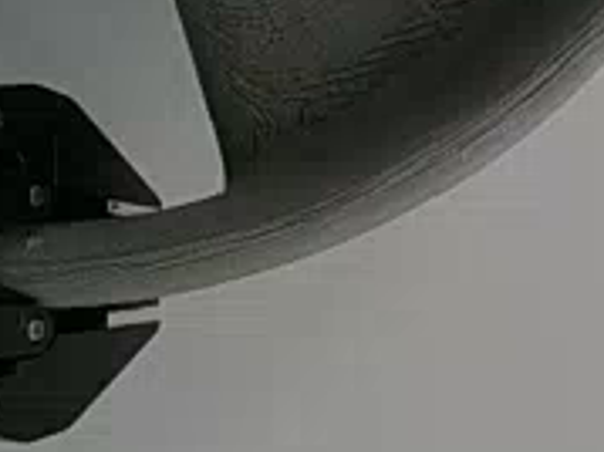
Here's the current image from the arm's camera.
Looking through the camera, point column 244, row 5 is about 14.0 centimeters away.
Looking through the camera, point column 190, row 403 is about 24.3 centimeters away.
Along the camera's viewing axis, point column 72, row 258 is 11.7 centimeters out.
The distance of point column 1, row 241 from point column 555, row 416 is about 18.6 centimeters.
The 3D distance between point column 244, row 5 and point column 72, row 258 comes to 5.6 centimeters.
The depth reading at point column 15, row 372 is 12.4 centimeters.
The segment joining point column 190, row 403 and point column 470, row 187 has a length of 11.5 centimeters.
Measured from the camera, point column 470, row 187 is 24.0 centimeters away.
